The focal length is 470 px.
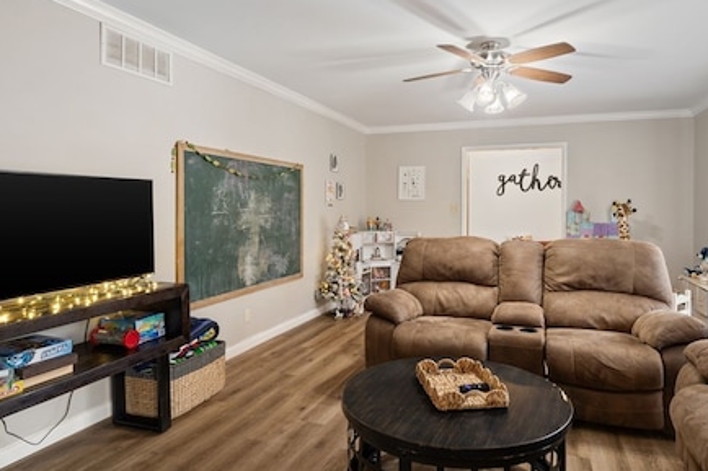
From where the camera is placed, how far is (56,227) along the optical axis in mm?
2413

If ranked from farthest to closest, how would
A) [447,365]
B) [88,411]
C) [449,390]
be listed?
1. [88,411]
2. [447,365]
3. [449,390]

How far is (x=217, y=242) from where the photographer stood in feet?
12.9

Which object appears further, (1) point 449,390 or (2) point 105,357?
(2) point 105,357

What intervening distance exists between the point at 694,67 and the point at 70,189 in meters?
4.65

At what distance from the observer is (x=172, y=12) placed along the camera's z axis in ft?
9.46

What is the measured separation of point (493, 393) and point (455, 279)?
1.85m

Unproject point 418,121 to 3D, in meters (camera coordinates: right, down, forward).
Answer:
(0.90, -1.58, 6.30)

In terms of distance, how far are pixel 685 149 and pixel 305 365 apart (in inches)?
198

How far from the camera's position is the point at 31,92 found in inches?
100

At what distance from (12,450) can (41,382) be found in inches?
25.9

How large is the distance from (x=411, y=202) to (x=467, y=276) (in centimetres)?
302

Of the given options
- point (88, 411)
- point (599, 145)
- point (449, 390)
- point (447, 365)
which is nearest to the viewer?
point (449, 390)

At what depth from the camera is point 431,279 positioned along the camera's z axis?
12.8 ft

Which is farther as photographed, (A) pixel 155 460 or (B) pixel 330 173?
(B) pixel 330 173

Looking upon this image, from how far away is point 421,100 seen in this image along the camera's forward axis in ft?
16.6

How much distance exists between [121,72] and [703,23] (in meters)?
3.77

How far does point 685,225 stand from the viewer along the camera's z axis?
534 cm

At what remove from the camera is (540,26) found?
115 inches

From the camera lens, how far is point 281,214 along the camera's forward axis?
4771 millimetres

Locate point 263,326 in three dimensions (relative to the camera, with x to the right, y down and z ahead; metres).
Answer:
(-0.85, 0.86, 4.60)

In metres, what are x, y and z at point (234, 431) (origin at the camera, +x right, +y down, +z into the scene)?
(-0.69, 1.14, 2.88)

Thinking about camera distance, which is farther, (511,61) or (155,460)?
(511,61)
